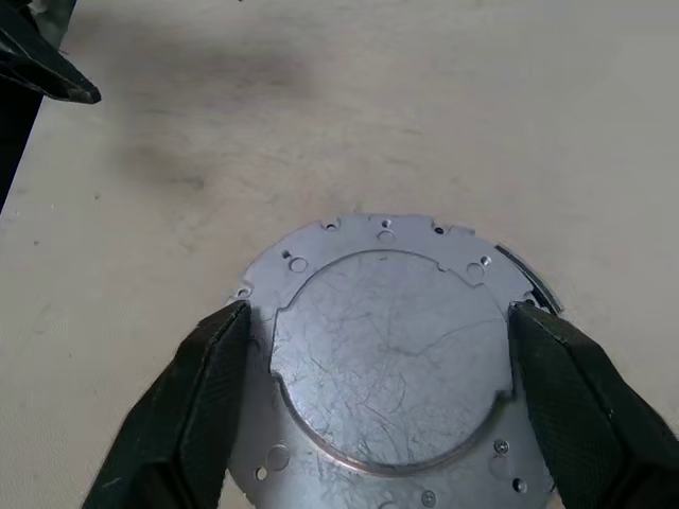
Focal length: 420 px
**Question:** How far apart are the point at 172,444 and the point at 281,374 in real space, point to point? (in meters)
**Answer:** Somewhere around 0.035 m.

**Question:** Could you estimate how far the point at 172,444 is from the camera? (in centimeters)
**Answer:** Roughly 6.0 cm from the viewpoint.

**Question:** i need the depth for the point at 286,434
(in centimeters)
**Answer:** 8.7 cm.

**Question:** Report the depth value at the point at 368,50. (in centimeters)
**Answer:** Roughly 23.3 cm from the viewpoint.

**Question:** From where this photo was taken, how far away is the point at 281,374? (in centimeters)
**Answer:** That's 9.3 cm.

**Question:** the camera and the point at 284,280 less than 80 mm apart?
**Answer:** no

